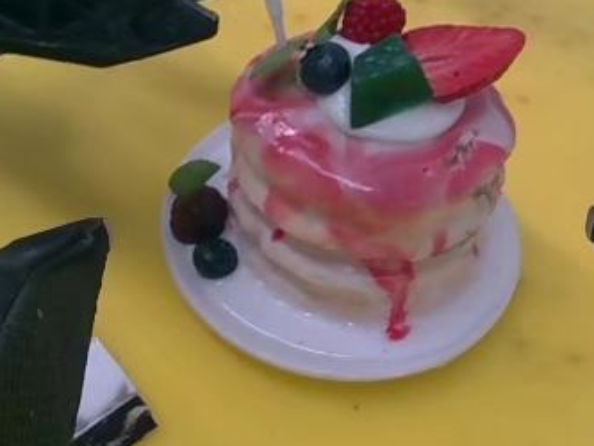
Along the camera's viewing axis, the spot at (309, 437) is 8.0 inches out.
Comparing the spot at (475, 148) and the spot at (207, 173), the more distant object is the spot at (207, 173).
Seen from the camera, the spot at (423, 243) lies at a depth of 7.5 inches.
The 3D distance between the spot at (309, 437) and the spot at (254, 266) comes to 2.1 inches.
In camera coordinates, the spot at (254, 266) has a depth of 8.6 inches.
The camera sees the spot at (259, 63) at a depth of 7.8 inches.
